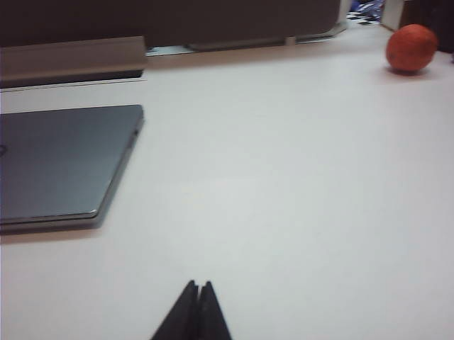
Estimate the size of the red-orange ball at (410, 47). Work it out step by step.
True span ≈ 7.4 cm
Endpoints: (390, 37), (431, 58)
Span in the image = √((431 - 390)² + (58 - 37)²) = 46 px
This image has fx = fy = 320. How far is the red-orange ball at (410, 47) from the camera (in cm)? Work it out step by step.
Distance = focal length · true span / span in the image = 320 · 7.4 / 46 = 51.5 cm
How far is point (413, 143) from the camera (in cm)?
38.2
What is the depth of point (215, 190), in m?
0.333
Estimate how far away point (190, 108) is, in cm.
50.0
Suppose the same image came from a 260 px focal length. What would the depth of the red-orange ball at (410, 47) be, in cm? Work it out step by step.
Distance = focal length · true span / span in the image = 260 · 7.4 / 46 = 41.8 cm
